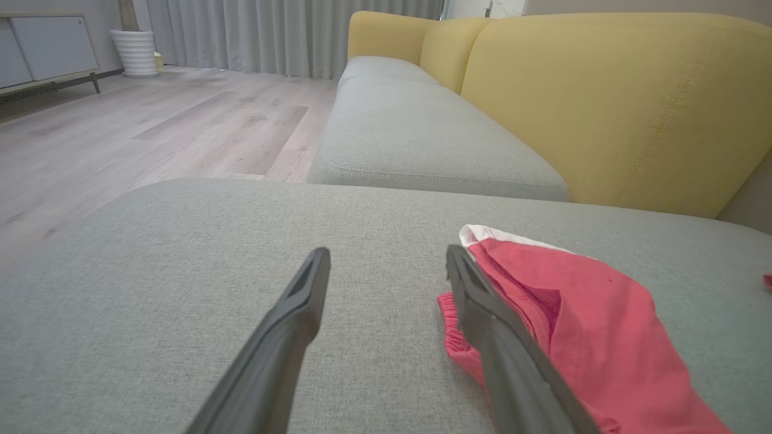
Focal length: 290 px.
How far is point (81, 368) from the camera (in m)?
0.17
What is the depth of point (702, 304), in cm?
26.6
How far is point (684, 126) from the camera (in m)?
0.49
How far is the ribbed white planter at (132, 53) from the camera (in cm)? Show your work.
True size ≈ 28.5 cm
Edges: (120, 55), (154, 50)
Apparent size = √((154 - 120)² + (55 - 50)²) = 34 px
Distance from the camera = focal length · true size / apparent size = 290 · 28.5 / 34 = 243.1 cm
